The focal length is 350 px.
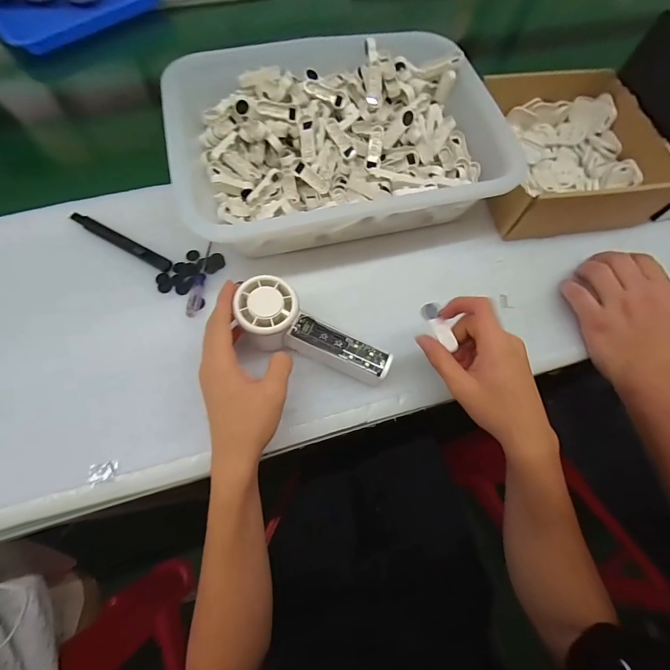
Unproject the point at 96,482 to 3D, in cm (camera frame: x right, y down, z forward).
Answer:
(-20.5, 12.7, 30.4)

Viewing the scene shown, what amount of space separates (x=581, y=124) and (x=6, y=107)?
2467mm

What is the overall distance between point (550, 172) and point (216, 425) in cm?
48.7

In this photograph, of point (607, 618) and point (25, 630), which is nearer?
point (607, 618)

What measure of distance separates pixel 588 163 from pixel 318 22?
0.574 meters

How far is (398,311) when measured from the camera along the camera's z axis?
0.395 m

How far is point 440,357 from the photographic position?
30.7 centimetres

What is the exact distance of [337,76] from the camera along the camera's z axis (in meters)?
0.440

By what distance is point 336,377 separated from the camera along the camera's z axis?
34.5 centimetres

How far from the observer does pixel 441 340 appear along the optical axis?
0.317 metres

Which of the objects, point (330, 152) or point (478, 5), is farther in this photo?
point (478, 5)

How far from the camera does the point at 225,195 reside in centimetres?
39.7

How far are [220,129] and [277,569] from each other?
495mm

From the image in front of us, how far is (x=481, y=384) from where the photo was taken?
0.283 meters

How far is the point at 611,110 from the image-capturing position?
453mm

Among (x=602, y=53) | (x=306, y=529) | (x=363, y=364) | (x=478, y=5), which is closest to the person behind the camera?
(x=363, y=364)

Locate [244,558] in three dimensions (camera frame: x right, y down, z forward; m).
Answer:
(-0.072, 0.178, 0.283)

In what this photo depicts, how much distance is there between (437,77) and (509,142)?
13.9 centimetres

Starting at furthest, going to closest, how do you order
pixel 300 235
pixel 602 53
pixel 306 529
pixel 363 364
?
pixel 602 53, pixel 306 529, pixel 300 235, pixel 363 364

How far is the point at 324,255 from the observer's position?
1.395 ft

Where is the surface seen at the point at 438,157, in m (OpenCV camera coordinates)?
(0.124, -0.213, 0.424)

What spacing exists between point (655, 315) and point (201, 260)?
0.462m

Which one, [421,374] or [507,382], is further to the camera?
[421,374]
